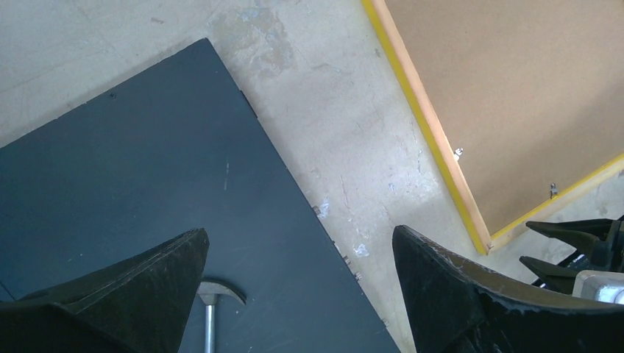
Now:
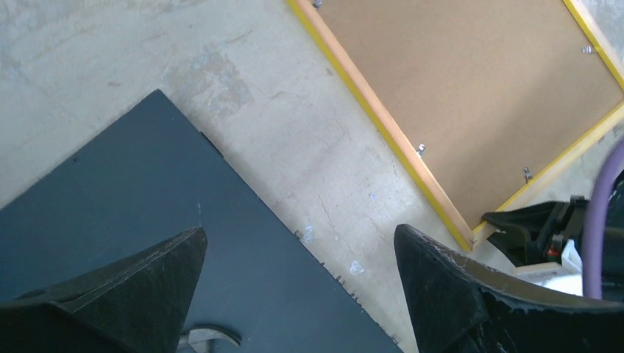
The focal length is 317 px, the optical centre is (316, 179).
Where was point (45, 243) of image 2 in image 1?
[73, 172]
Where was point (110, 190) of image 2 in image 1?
[143, 132]
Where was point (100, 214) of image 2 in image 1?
[129, 154]
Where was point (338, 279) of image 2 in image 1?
[345, 259]
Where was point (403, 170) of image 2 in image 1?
[427, 167]
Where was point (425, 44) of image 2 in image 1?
[479, 44]
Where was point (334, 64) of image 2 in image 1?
[384, 45]
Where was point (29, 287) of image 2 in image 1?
[53, 211]
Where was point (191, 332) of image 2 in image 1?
[201, 283]
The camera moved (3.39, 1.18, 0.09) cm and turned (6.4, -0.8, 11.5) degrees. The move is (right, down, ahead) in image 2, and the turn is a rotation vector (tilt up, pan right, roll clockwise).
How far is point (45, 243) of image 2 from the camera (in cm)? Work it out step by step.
In image 1: (73, 172)
Lens distortion: small
Without the rotation = (73, 172) rotated by (-6.4, 0.8, -11.5) degrees = (84, 256)
Disparity in x = 84 - 45 = 39 px
Pixels from centre = 84 - 316 = -232 px
Depth = (focal length * move right - pixels from centre * move ahead) / disparity = (317 * 3.39 - (-232) * 0.09) / 39 = (1074.63 - (-20.88)) / 39 = 1095.51 / 39 = 28.1 cm
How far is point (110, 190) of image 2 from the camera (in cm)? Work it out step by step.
In image 1: (143, 132)
Lens distortion: small
Without the rotation = (143, 132) rotated by (-6.4, 0.8, -11.5) degrees = (147, 202)
Disparity in x = 147 - 110 = 37 px
Pixels from centre = 147 - 316 = -169 px
Depth = (focal length * move right - pixels from centre * move ahead) / disparity = (317 * 3.39 - (-169) * 0.09) / 37 = (1074.63 - (-15.21)) / 37 = 1089.84 / 37 = 29.5 cm
